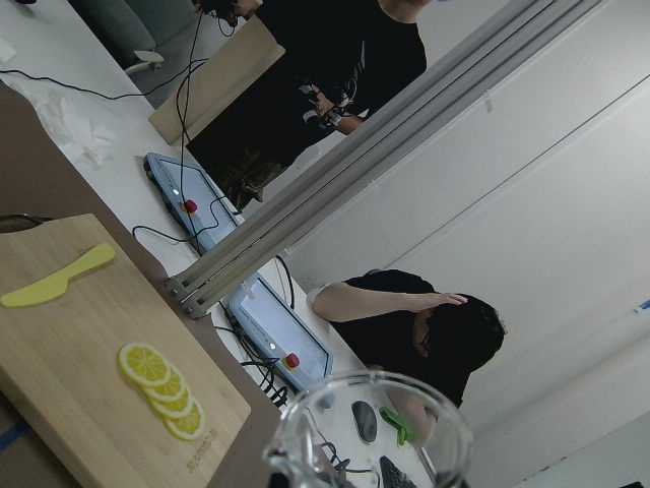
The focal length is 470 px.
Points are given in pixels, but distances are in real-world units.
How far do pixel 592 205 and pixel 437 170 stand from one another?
2.623ft

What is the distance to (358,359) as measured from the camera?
1.409 meters

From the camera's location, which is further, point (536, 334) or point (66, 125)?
point (536, 334)

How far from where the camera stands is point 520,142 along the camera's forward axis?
92.75 inches

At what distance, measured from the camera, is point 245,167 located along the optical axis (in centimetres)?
161.6

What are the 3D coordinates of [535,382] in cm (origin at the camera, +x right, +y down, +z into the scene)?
(103.0, 69.0, 230.8)

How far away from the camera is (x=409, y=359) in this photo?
55.77 inches

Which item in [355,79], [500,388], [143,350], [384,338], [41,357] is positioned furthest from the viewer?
[500,388]

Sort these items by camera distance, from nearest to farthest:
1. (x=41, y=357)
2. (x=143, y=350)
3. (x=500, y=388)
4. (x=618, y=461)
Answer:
(x=41, y=357) → (x=143, y=350) → (x=618, y=461) → (x=500, y=388)

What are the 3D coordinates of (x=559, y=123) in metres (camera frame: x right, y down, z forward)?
(1.147, -0.586, 2.313)

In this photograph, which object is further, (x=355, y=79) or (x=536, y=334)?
(x=536, y=334)

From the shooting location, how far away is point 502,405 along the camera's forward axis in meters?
2.359

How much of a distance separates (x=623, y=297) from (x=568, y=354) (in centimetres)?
50.9

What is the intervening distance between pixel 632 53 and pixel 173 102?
7.079 feet

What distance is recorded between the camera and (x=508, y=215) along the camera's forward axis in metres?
2.443

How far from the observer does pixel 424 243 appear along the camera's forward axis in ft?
8.305

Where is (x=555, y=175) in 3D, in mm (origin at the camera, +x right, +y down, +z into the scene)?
(1154, -338, 2369)

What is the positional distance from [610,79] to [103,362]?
254.5cm

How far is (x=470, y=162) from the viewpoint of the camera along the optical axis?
241.2cm

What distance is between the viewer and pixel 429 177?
2.460 metres

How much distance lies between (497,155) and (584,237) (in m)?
0.626

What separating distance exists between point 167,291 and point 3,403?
27.3 cm
